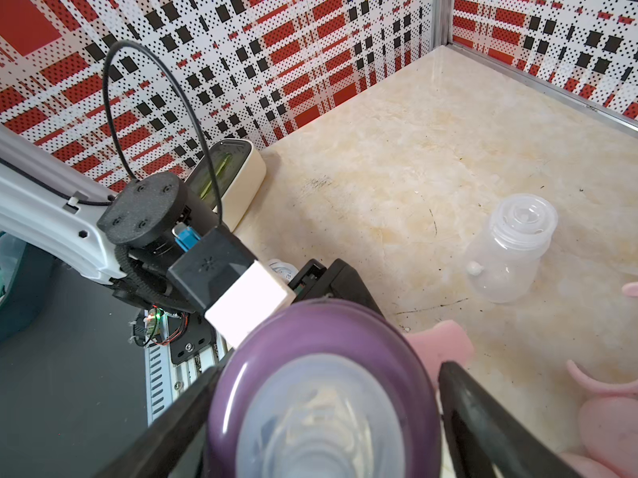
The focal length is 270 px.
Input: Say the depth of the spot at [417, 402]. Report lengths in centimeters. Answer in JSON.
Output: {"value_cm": 7.2}
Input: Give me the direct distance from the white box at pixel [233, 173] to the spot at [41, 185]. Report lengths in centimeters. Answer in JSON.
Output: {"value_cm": 30.7}
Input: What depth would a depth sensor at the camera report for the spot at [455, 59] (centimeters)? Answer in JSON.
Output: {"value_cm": 62.4}
